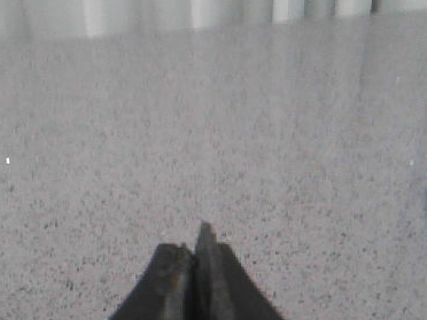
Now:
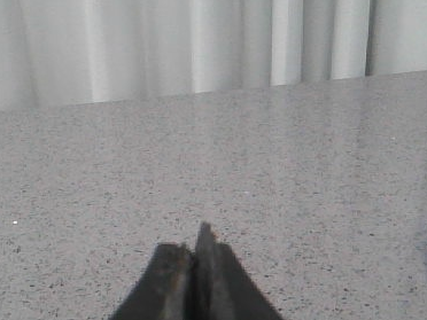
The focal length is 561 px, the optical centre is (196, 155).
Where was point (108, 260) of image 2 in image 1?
[103, 201]
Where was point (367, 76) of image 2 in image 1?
[373, 13]
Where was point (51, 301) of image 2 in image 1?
[45, 241]
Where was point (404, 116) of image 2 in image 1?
[410, 56]
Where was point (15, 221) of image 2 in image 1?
[8, 160]
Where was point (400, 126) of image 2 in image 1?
[404, 67]
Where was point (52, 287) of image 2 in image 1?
[46, 227]
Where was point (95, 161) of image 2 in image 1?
[90, 98]
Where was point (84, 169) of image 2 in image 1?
[78, 107]
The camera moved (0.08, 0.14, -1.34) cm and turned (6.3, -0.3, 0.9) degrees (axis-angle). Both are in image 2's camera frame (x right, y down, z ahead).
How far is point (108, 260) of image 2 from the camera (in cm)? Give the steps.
In image 1: (103, 201)
Lens distortion: small
Corrected for the turn = (103, 201) rotated by (-6.3, 0.3, -0.9) degrees = (106, 265)
Parallax in y = 265 - 260 = 5 px, too small to triangulate
Estimated depth ~ 41.8 cm
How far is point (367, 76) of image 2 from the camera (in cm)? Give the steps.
In image 1: (373, 13)
Lens distortion: small
Corrected for the turn = (373, 13) rotated by (-6.3, 0.3, -0.9) degrees = (371, 74)
Parallax in x = 371 - 367 = 4 px, too small to triangulate
Estimated depth ~ 77.6 cm
